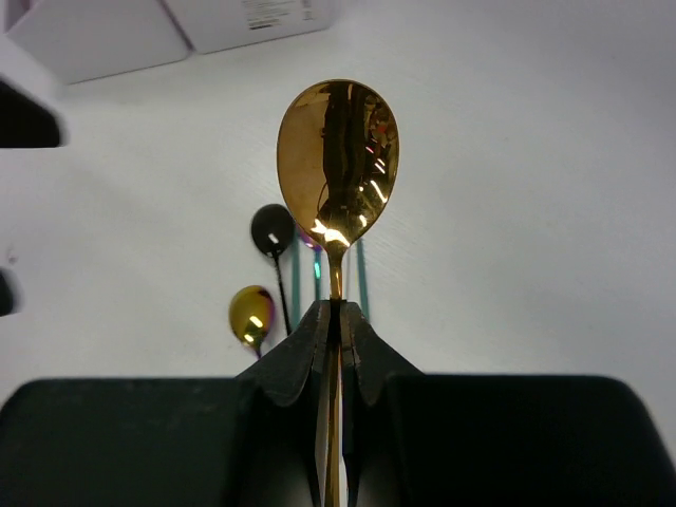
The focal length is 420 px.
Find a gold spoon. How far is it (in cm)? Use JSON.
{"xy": [251, 306], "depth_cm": 33.8}
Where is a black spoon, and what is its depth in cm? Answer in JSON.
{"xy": [273, 226], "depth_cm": 35.6}
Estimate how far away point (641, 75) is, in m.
0.37
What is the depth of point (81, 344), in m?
0.36
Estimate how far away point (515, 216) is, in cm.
35.1
